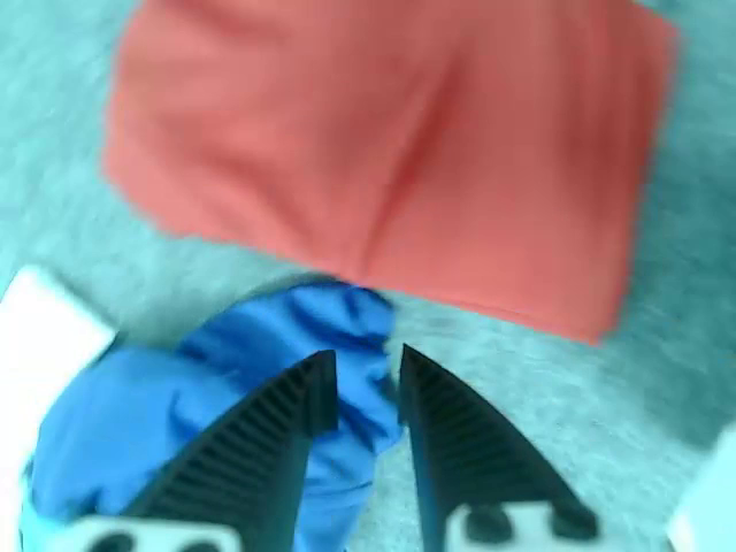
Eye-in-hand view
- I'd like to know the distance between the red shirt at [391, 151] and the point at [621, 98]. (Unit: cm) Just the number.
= 7.8
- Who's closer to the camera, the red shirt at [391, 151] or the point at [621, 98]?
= point at [621, 98]
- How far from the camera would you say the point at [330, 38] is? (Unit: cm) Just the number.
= 19.7
